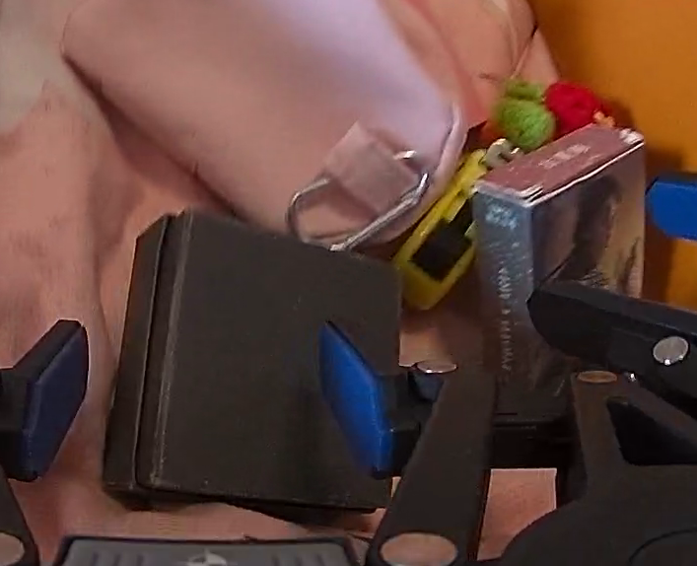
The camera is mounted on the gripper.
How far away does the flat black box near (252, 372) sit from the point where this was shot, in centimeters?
About 15.6 cm from the camera.
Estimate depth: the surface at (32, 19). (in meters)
About 0.189 m.
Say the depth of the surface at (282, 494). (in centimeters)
Close to 14.8 cm.
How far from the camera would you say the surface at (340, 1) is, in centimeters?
20.2 cm from the camera.
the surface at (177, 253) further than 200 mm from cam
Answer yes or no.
No.
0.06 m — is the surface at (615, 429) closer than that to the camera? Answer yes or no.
No.
